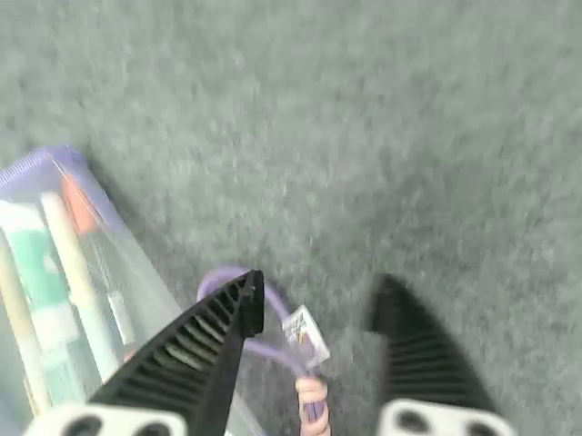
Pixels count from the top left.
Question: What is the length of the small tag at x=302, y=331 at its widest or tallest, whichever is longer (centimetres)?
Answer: 3

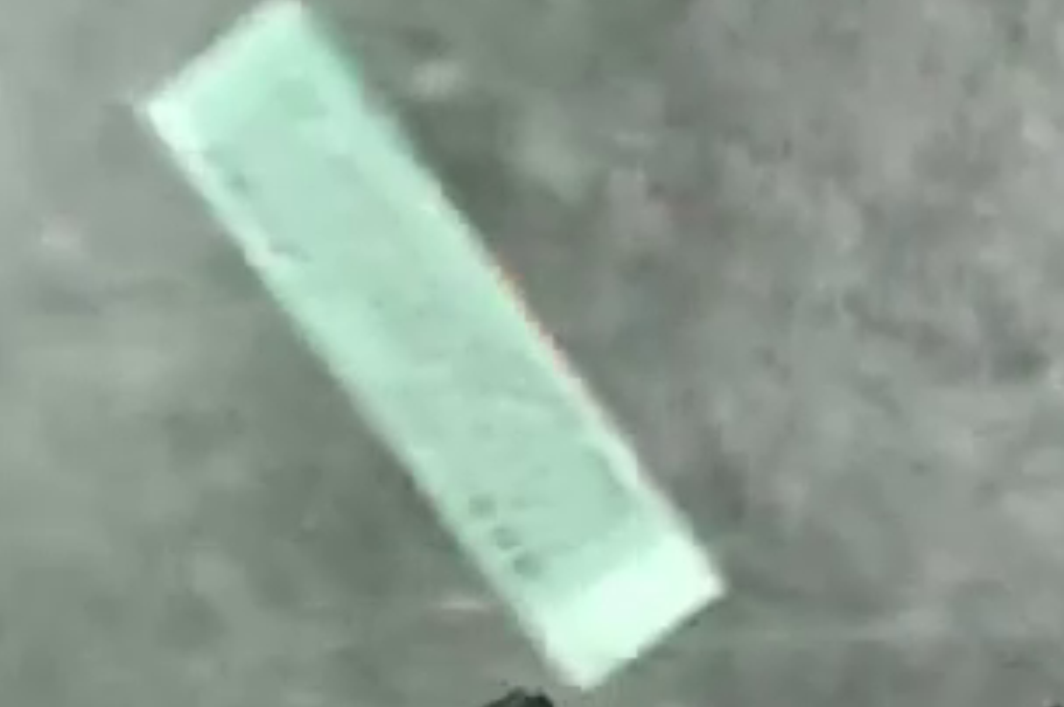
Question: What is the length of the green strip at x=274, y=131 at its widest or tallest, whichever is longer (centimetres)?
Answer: 7

